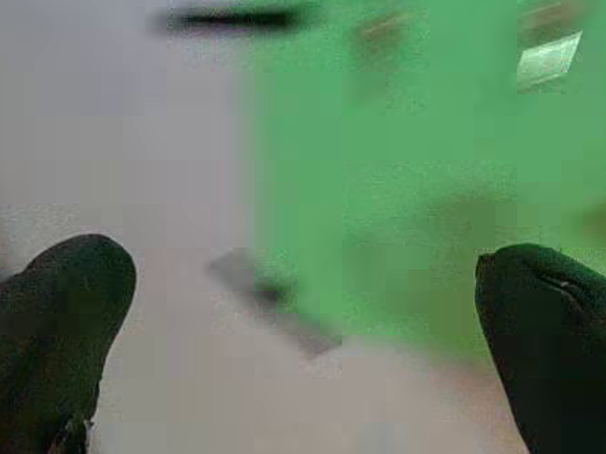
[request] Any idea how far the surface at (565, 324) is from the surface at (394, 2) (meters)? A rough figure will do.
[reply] 0.26 m
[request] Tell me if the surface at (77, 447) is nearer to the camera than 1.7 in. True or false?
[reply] false
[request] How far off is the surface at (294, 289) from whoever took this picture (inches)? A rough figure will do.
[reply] 17 in
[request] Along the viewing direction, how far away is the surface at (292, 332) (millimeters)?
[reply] 468 mm
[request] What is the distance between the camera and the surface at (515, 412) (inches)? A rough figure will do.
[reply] 3 in
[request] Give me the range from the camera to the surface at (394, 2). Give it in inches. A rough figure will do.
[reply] 12 in
